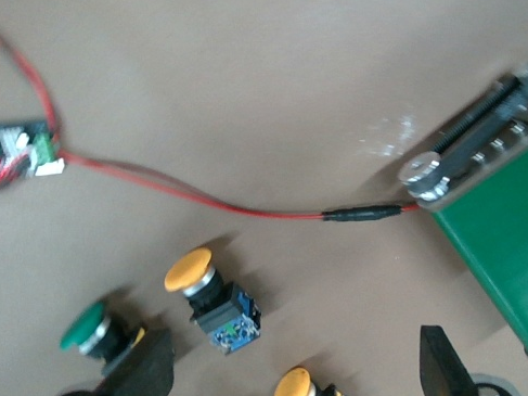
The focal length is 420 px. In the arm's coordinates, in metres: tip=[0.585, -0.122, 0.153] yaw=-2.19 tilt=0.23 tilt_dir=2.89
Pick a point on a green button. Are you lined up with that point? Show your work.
Green button: at (81, 329)
Going straight down, the gripper lands at: (293, 196)
Gap right in the picture: about -0.157 m
Gap up in the picture: about -0.083 m
Picture right, in the arm's axes = (cos(yaw), sin(yaw)) = (cos(-2.19), sin(-2.19)) = (-0.580, -0.814)
Picture up, in the arm's axes = (-sin(yaw), cos(yaw)) = (0.814, -0.580)
Move = gap right * picture right + gap up * picture up = -0.157 * (-0.580, -0.814) + (-0.083) * (0.814, -0.580) = (0.023, 0.176) m
New position = tip + move = (0.585, -0.122) + (0.023, 0.176) = (0.608, 0.054) m
Distance to move = sqrt(0.023^2 + 0.176^2) = 0.177 m
Lined up (within 0.02 m)? 0.177 >= 0.02, so no
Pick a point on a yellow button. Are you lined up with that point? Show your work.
Yellow button: at (190, 269)
Going straight down, the gripper lands at: (293, 196)
Gap right in the picture: about -0.076 m
Gap up in the picture: about -0.043 m
Picture right, in the arm's axes = (cos(yaw), sin(yaw)) = (cos(-2.19), sin(-2.19)) = (-0.580, -0.814)
Picture up, in the arm's axes = (-sin(yaw), cos(yaw)) = (0.814, -0.580)
Move = gap right * picture right + gap up * picture up = -0.076 * (-0.580, -0.814) + (-0.043) * (0.814, -0.580) = (0.009, 0.087) m
New position = tip + move = (0.585, -0.122) + (0.009, 0.087) = (0.594, -0.035) m
Distance to move = sqrt(0.009^2 + 0.087^2) = 0.087 m
Lined up (within 0.02 m)? 0.087 >= 0.02, so no
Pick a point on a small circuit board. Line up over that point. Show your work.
Small circuit board: at (20, 150)
Going straight down, the gripper lands at: (293, 196)
Gap right in the picture: about -0.180 m
Gap up in the picture: about 0.047 m
Picture right, in the arm's axes = (cos(yaw), sin(yaw)) = (cos(-2.19), sin(-2.19)) = (-0.580, -0.814)
Picture up, in the arm's axes = (-sin(yaw), cos(yaw)) = (0.814, -0.580)
Move = gap right * picture right + gap up * picture up = -0.180 * (-0.580, -0.814) + 0.047 * (0.814, -0.580) = (0.143, 0.119) m
New position = tip + move = (0.585, -0.122) + (0.143, 0.119) = (0.728, -0.003) m
Distance to move = sqrt(0.143^2 + 0.119^2) = 0.186 m
Lined up already (within 0.02 m)? 0.186 >= 0.02, so no
